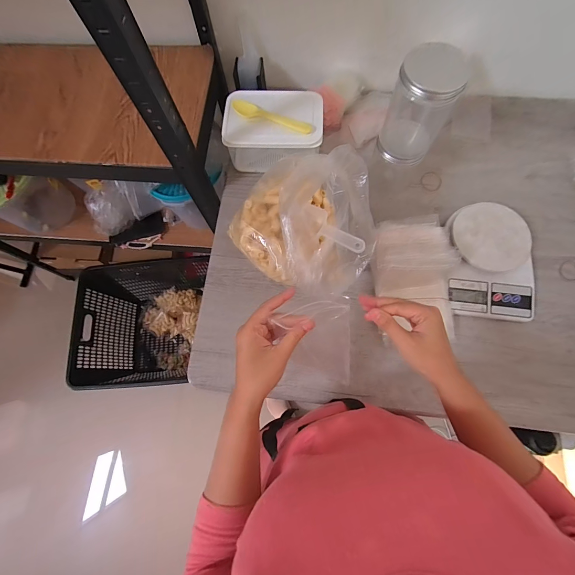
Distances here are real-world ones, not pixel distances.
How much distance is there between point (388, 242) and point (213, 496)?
43.0 cm

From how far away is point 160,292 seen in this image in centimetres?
133.6

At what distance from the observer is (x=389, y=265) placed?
48.5cm

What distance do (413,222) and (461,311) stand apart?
182 millimetres

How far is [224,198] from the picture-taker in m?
0.65

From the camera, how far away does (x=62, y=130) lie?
607 millimetres

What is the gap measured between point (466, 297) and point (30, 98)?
969 millimetres

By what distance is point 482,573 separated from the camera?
174mm

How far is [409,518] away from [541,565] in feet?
0.23

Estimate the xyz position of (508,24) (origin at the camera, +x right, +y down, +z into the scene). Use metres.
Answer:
(0.448, -0.534, 0.606)

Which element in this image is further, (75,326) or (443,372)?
(75,326)

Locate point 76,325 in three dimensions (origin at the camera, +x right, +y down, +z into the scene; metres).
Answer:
(-0.765, 0.138, 1.080)

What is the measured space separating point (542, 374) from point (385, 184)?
45.0 centimetres

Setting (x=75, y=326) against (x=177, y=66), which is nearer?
(x=177, y=66)

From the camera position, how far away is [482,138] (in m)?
0.64

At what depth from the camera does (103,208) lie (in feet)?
2.85

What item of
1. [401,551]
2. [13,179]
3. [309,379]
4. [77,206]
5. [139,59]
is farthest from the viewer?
[77,206]

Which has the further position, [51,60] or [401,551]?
[51,60]

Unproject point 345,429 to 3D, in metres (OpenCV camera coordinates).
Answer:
(0.066, 0.162, 0.341)

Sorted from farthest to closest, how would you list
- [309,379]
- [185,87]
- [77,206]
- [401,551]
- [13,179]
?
[77,206]
[13,179]
[185,87]
[309,379]
[401,551]

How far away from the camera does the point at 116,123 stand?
59.7 centimetres

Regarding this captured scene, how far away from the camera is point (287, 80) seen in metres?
0.68

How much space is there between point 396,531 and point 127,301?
1.40 m
